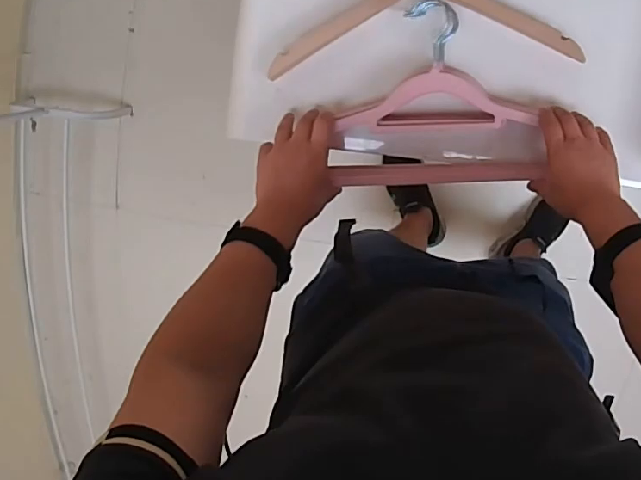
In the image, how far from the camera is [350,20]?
0.563 meters

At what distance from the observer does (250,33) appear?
0.641 m

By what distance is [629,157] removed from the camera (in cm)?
62.3

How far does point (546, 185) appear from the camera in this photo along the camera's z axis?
1.892ft

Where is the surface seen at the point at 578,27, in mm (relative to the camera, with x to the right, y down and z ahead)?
(308, -266, 560)

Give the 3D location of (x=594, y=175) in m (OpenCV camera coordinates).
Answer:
(0.284, -0.067, 0.500)

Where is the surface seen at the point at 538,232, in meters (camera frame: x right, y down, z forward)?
(0.520, -0.015, 1.195)

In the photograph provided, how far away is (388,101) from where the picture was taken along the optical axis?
58.7cm

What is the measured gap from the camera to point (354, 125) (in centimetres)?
59.5

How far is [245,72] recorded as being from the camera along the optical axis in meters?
0.658

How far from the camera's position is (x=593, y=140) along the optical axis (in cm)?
52.5

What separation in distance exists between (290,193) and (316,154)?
5.8 centimetres

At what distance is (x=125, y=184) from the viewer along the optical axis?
1.434m
